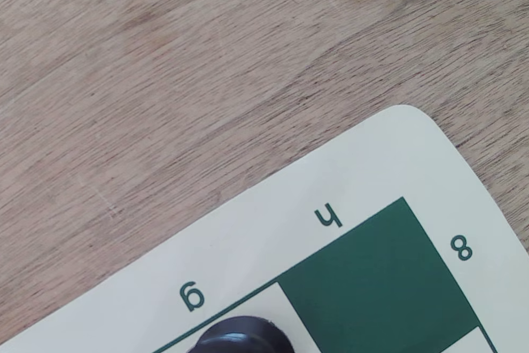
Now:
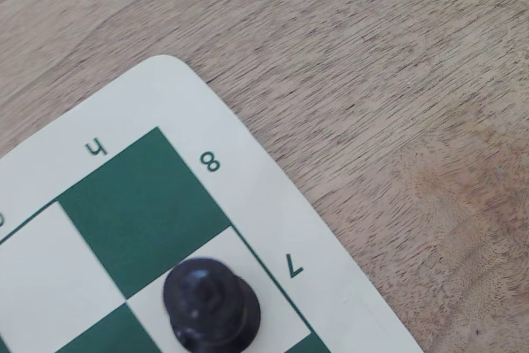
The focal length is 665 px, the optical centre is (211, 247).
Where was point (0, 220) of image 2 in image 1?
[198, 299]
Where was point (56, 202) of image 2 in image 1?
[275, 284]
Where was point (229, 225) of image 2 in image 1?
[477, 325]
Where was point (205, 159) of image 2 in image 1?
[456, 244]
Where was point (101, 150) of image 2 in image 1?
[334, 220]
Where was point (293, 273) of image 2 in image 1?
out of view
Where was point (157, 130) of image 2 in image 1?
[402, 202]
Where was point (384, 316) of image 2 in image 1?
out of view
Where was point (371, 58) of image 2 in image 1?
out of view
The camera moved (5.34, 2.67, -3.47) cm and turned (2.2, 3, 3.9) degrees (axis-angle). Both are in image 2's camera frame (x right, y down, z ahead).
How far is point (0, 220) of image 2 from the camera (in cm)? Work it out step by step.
In image 1: (198, 299)
Lens distortion: too large to triangulate
Depth by eye ≈ 19.1 cm
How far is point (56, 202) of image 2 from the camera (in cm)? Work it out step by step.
In image 1: (275, 284)
Lens distortion: small
Corrected for the turn = (275, 284) rotated by (-2.2, -3, -3.9) degrees = (243, 306)
Disparity in x = 243 - 56 = 187 px
Pixels from centre = 243 - 211 = 32 px
Depth = (focal length * move right - pixels from centre * move ahead) / disparity = (665 * 5.34 - 32 * (-3.47)) / 187 = (3551.1 - (-111.04)) / 187 = 3662.14 / 187 = 19.6 cm
